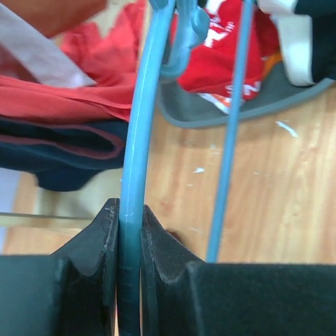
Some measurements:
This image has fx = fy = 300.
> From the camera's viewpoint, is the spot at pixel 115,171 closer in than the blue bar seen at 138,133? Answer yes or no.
No
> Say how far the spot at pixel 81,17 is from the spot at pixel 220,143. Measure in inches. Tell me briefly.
Straight line: 12 in.
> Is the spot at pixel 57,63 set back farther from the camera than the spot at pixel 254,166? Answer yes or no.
No
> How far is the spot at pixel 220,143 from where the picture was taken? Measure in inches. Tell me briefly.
About 19 in from the camera.
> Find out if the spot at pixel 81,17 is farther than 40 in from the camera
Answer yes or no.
No
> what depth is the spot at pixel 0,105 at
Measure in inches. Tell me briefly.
Close to 11 in.
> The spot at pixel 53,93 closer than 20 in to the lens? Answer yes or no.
Yes
